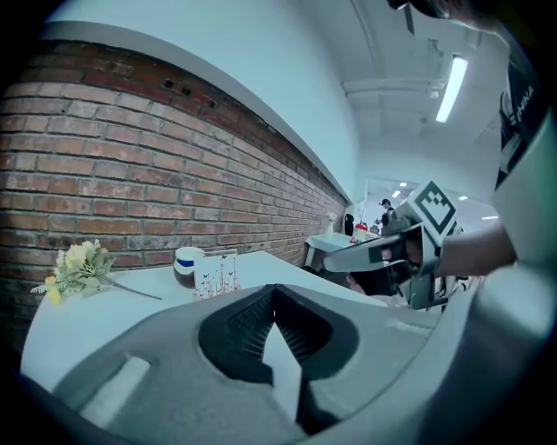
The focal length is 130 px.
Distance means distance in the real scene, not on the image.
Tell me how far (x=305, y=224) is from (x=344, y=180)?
3.244ft

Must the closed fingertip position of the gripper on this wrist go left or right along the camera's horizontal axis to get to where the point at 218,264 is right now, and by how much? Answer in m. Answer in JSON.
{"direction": "left", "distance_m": 0.123}

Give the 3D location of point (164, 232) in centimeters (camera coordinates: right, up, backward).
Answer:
(-41.2, -4.3, -39.5)

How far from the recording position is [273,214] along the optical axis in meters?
0.863

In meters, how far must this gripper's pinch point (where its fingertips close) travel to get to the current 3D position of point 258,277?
0.352

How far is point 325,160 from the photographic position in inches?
40.27

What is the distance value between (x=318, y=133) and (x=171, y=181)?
97.6cm

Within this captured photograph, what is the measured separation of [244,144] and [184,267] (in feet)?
1.899

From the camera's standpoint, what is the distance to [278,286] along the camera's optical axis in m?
0.104

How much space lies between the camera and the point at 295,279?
454mm

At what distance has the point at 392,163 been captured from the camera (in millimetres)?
2187

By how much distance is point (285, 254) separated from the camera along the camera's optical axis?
109.8 cm

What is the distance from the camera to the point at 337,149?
125.6 centimetres

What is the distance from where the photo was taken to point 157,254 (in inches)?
14.91

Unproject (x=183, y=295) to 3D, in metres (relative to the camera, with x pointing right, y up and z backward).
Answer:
(-0.226, -0.179, -0.250)

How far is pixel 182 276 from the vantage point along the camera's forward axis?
0.263 meters

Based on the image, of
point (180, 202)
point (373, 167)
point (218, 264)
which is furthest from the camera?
point (373, 167)

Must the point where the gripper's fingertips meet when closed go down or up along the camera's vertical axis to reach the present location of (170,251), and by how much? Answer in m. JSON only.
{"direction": "down", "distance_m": 0.066}

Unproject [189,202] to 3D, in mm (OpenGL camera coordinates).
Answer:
(-340, 72, -450)

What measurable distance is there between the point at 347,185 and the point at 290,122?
1722 mm

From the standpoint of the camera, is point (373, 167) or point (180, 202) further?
point (373, 167)

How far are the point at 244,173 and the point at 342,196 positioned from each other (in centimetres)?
218.5

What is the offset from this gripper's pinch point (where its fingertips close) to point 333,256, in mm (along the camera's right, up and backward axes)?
(62, 8, -43)

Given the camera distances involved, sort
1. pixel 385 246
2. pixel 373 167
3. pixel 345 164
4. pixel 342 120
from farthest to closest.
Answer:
pixel 373 167, pixel 345 164, pixel 342 120, pixel 385 246

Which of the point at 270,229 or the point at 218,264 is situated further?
the point at 270,229

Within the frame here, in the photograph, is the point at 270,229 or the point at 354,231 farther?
the point at 354,231

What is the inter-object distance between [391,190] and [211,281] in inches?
179.72
